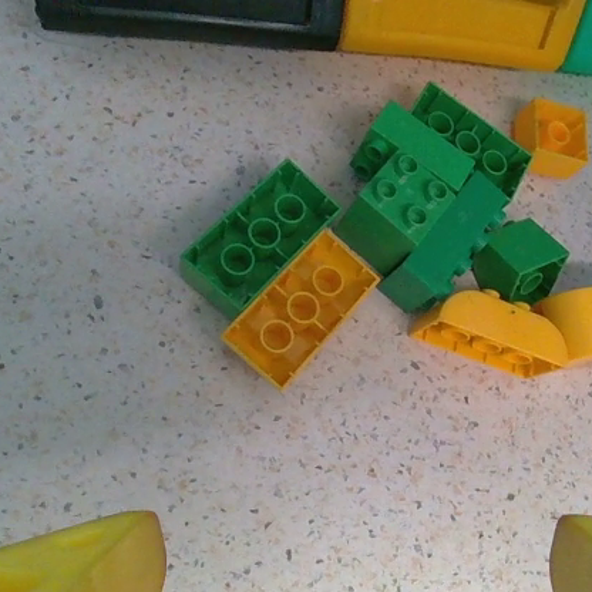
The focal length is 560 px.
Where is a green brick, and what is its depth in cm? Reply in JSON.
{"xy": [236, 259], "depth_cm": 22.6}
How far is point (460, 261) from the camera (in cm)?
23.6
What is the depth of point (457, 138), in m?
0.26
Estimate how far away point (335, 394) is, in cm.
23.8
